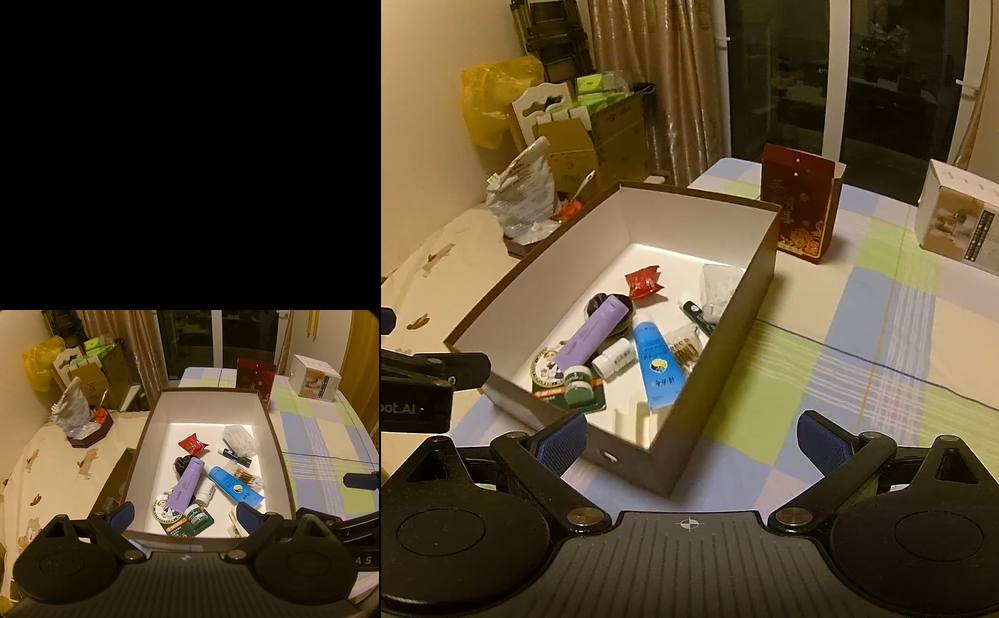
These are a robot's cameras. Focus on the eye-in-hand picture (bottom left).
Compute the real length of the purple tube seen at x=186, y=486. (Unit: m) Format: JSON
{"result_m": 0.108}
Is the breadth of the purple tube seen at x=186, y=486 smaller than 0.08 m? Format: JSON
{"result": true}
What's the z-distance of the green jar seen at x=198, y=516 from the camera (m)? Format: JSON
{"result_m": 0.298}
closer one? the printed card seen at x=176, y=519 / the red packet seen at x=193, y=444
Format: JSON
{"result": "printed card"}
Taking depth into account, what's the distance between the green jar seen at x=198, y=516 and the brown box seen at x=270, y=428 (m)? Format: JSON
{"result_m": 0.209}
